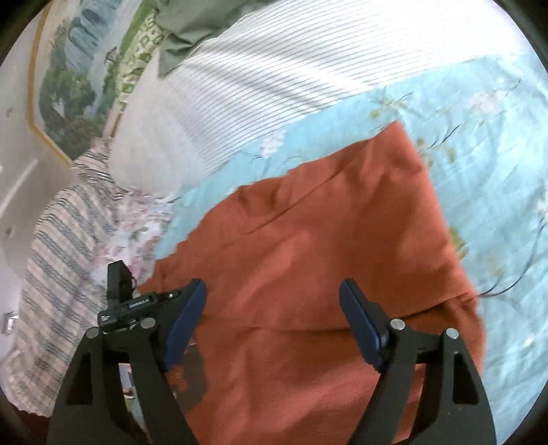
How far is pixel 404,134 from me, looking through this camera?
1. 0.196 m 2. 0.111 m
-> 1. 0.196 m
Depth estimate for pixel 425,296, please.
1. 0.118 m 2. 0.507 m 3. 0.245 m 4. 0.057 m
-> 1. 0.118 m
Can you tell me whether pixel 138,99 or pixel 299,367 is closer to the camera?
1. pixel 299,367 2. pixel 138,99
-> 1. pixel 299,367
